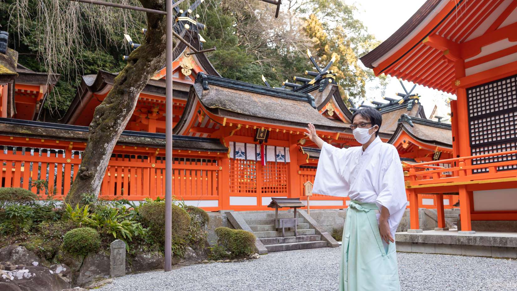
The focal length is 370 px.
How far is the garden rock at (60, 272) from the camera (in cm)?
521.1
